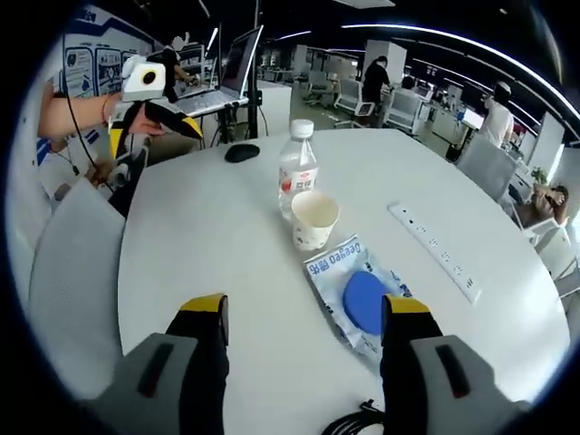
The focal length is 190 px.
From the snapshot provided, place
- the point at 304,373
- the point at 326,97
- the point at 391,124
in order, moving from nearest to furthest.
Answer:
the point at 304,373
the point at 391,124
the point at 326,97

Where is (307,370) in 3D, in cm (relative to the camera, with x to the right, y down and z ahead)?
(0.8, 19.2, 17.0)

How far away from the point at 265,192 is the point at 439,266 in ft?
1.29

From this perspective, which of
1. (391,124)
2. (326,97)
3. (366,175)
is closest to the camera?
(366,175)

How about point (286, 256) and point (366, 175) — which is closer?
point (286, 256)

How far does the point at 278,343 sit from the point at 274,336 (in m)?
0.01

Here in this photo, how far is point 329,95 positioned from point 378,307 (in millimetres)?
4825

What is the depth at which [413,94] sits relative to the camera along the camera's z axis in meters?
2.04

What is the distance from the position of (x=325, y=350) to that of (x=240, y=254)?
0.19 meters

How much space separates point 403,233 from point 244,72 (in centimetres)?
58.5

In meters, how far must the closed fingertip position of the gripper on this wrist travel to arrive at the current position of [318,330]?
0.13

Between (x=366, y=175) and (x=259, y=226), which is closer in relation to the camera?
(x=259, y=226)

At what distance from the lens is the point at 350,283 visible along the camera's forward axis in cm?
25.1

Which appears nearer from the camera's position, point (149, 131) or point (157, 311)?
point (157, 311)

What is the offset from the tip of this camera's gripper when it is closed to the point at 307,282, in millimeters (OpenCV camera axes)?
(-2, 48, 135)

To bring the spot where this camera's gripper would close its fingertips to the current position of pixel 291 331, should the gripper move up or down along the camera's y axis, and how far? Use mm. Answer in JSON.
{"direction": "down", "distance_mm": 98}

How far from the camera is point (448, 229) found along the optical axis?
36.0cm

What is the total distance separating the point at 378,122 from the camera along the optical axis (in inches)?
112.01

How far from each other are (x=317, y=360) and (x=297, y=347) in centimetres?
3.0

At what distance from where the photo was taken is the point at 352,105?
2.59 metres

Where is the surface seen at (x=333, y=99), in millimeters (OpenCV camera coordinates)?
(773, -2696, 4004)

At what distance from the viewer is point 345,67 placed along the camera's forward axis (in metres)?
4.43

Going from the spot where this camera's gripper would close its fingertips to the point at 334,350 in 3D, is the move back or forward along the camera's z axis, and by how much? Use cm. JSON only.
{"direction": "forward", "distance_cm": 6.3}

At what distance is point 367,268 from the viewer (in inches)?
10.70

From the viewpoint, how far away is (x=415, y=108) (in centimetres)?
210.0

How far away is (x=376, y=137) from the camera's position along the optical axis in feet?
2.42

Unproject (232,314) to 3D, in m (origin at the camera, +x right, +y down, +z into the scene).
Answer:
(-0.091, 0.138, 0.216)
